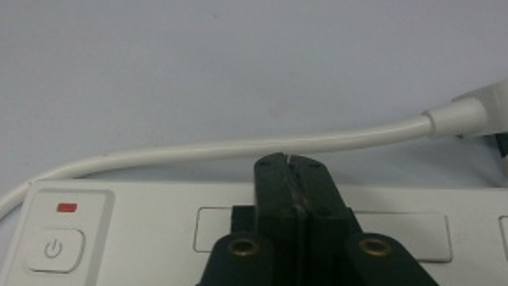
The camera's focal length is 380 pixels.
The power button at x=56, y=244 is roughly 1.3 centimeters across.
